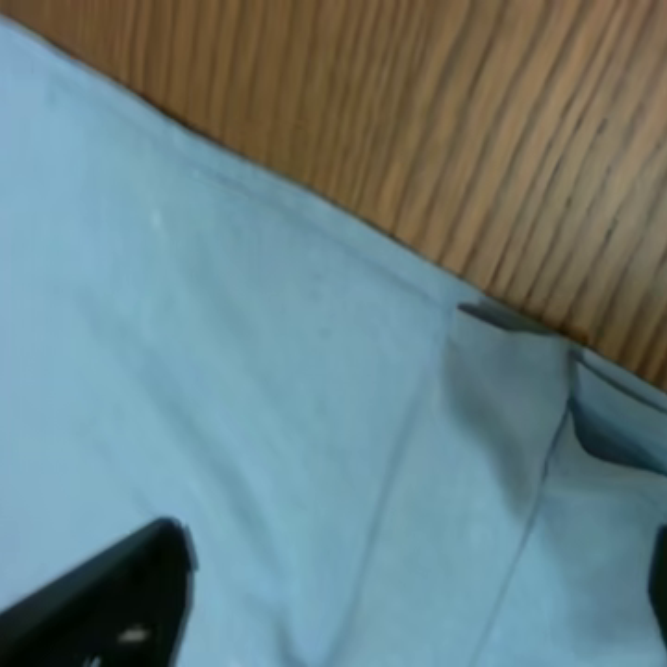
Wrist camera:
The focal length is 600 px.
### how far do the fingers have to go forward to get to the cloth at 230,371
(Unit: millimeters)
about 123 millimeters

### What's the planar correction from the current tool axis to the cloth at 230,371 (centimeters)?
left 7.1 centimeters and down 3.4 centimeters

